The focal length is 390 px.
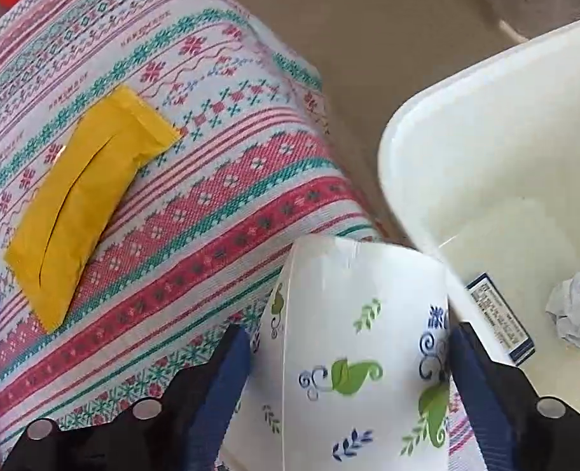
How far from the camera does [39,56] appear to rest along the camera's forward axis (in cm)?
26.3

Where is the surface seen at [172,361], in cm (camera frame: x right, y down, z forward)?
(-5.4, 5.5, 16.3)

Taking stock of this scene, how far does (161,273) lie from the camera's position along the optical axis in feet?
0.570

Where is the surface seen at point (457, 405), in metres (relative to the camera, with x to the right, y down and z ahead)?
(0.063, 0.067, 0.131)

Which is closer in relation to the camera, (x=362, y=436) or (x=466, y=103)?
(x=362, y=436)

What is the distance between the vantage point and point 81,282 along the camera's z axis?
0.606ft

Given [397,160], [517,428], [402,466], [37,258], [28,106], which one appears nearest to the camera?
[517,428]

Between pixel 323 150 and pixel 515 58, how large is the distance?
0.110m

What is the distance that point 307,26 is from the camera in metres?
0.533

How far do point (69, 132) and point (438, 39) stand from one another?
0.478m

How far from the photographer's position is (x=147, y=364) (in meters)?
0.165

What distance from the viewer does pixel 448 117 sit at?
17.3 cm

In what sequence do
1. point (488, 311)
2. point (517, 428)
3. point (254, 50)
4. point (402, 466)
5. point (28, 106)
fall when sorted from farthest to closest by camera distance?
point (488, 311) > point (28, 106) > point (254, 50) > point (402, 466) > point (517, 428)

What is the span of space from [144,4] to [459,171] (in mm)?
259

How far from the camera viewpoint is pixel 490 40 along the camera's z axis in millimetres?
451

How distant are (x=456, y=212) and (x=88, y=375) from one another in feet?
1.043

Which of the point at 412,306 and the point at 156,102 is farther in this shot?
the point at 156,102

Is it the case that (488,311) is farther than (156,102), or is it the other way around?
(488,311)

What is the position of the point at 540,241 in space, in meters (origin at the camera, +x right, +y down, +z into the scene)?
(0.261, 0.007, 0.353)

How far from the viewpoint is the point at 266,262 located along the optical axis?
6.37 inches

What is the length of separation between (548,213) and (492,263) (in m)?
0.088

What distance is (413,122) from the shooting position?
163 millimetres

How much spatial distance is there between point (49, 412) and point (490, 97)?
0.291 meters
